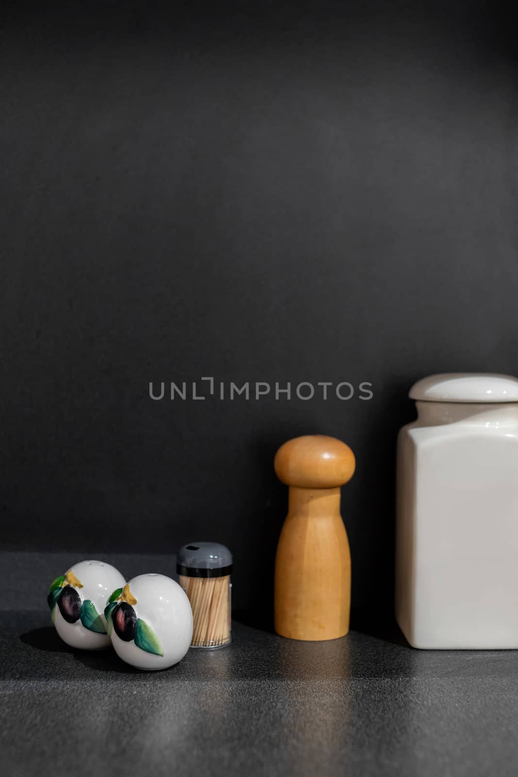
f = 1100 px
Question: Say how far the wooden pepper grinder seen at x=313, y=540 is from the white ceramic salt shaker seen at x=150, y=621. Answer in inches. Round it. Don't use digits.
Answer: Six inches

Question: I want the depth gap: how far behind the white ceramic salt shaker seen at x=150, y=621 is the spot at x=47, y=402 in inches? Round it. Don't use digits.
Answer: Six inches

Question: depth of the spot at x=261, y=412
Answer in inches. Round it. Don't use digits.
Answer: Thirty-six inches

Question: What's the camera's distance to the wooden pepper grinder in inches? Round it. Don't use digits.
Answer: Thirty-three inches

